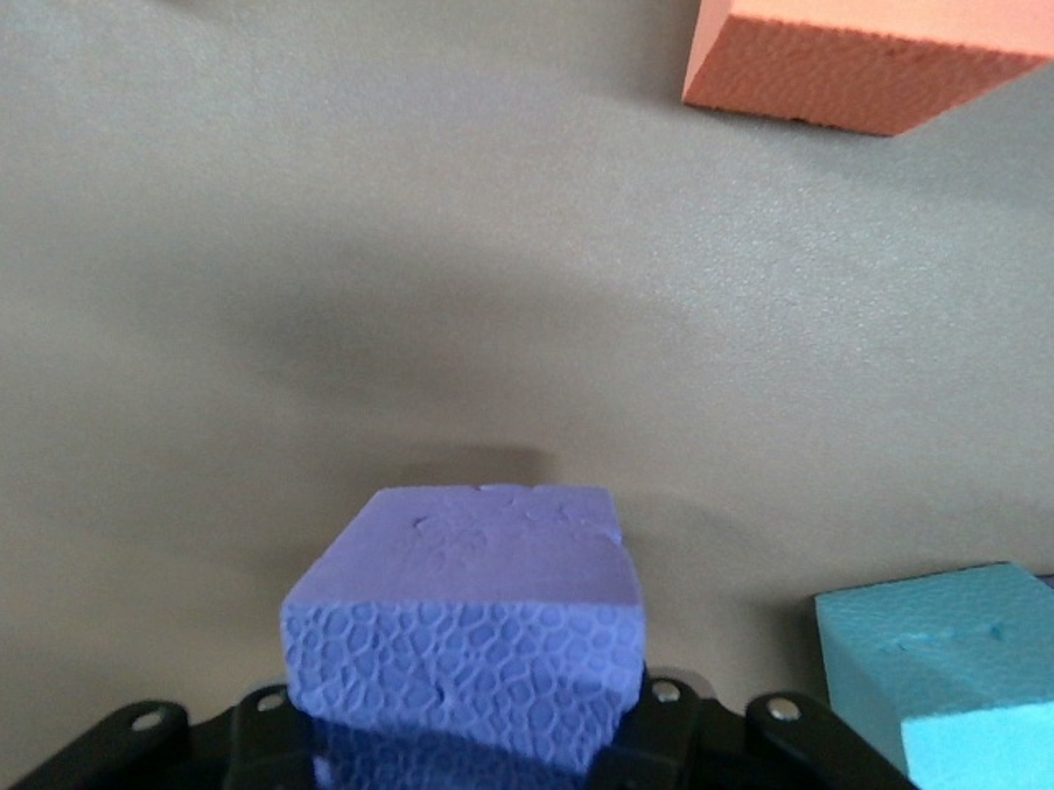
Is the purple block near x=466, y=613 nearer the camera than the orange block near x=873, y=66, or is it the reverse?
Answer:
purple block
